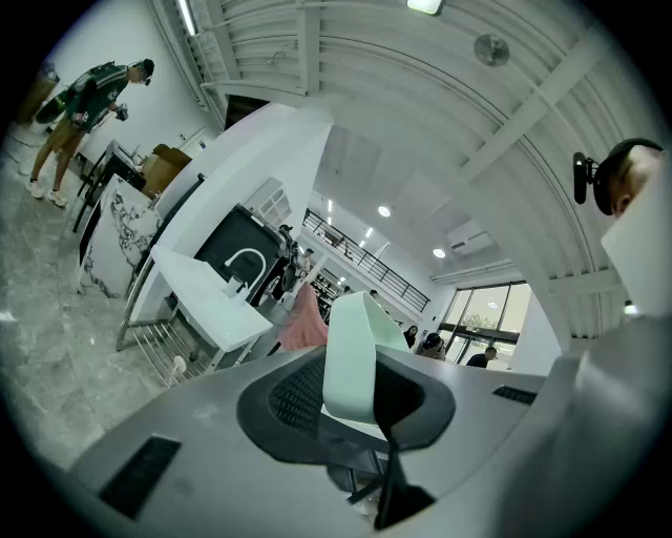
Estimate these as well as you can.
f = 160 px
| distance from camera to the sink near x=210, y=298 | 0.70 metres. |
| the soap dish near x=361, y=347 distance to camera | 0.09 metres. |
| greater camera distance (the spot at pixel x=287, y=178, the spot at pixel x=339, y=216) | The spot at pixel x=339, y=216. |
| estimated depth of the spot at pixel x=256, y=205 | 2.39 metres. |
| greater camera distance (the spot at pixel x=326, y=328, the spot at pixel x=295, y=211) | The spot at pixel x=295, y=211. |
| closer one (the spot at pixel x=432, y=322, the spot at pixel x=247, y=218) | The spot at pixel x=247, y=218. |
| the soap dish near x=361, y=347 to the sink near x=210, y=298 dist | 0.93 metres. |
